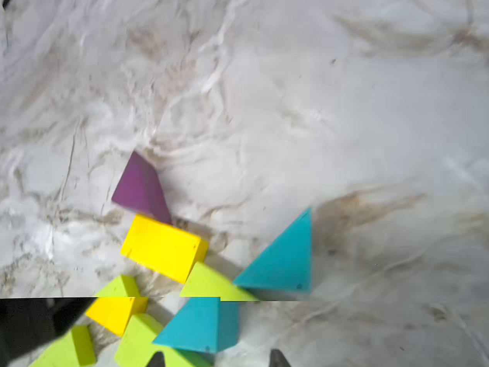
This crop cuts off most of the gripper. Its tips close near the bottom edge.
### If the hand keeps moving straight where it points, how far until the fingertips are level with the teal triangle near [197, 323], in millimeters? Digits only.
43

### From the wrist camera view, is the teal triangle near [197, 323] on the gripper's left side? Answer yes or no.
Yes

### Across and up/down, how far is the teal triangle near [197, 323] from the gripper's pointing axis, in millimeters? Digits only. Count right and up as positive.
-12, -28

